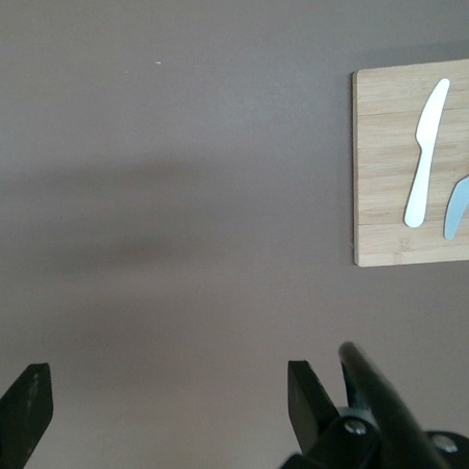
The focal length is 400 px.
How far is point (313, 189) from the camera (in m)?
0.501
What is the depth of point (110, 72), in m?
0.483
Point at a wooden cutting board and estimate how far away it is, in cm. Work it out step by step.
Position in the image: (390, 98)
Edges: (438, 62), (440, 260)
Size in pixels = sqrt((440 - 438)^2 + (260 - 62)^2) = 198 px
Real size ≈ 23.8 cm
Distance from the camera = focal length * real size / size in pixels = 400 * 23.8 / 198 = 48.1 cm
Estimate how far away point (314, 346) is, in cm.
54.2
